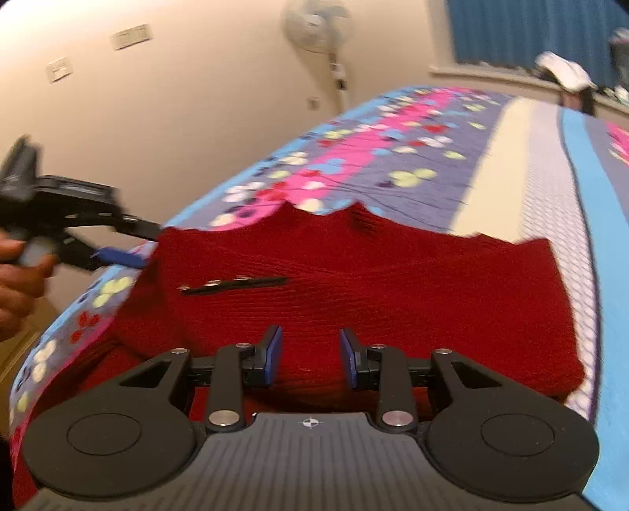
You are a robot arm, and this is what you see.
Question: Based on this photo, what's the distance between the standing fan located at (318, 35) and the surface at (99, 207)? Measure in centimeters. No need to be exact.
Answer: 178 centimeters or so.

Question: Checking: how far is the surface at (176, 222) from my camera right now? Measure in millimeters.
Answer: I'd say 510 millimeters.

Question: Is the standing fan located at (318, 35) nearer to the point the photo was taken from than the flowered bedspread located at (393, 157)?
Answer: no

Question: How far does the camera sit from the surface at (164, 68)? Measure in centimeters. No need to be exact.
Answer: I'd estimate 102 centimeters.

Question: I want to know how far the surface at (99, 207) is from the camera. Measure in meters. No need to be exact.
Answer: 0.22 meters.

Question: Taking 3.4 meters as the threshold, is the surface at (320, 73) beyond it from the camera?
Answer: no

